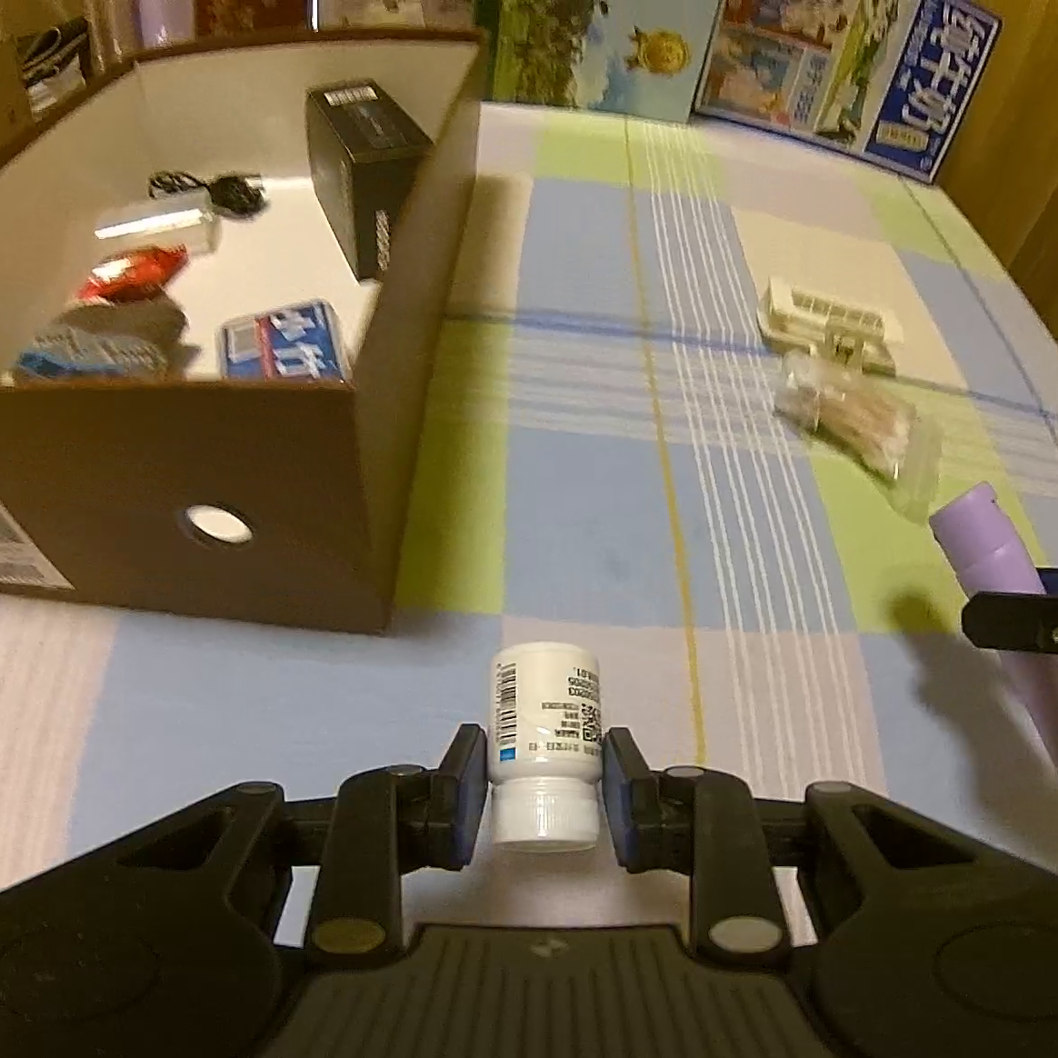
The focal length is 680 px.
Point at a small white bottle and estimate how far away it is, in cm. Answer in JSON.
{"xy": [545, 718], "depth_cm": 14.5}
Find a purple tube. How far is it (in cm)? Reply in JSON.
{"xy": [988, 545], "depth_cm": 19.5}
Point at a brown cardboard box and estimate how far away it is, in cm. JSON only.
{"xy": [110, 490], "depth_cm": 16.2}
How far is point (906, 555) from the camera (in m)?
0.29
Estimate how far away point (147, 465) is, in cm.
15.4
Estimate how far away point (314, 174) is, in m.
0.36
